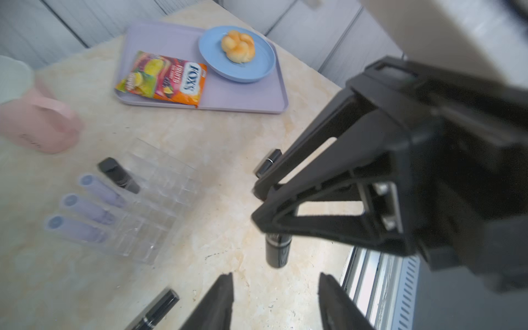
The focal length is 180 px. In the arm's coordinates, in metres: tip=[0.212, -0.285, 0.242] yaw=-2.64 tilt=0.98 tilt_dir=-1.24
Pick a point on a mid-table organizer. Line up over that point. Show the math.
Mid-table organizer: pixel (125, 223)
Spot straight below the gripper: (233, 280)
Error right in the picture ≈ -0.171 m
Error up in the picture ≈ 0.071 m
Picture right, in the arm's axes = (cos(yaw), sin(yaw)) = (cos(-2.64), sin(-2.64)) = (-0.877, -0.481)
Picture up, in the arm's axes = (-sin(yaw), cos(yaw)) = (0.481, -0.877)
Move = error right · picture right + error up · picture up = -0.171 · (-0.877, -0.481) + 0.071 · (0.481, -0.877) = (0.184, 0.020) m
New position = tip + move = (0.212, -0.285) + (0.184, 0.020) = (0.396, -0.265) m
Distance to move = √(0.184² + 0.020²) = 0.185 m
Lined up already (within 0.02 m)? 0.185 ≥ 0.02, so no
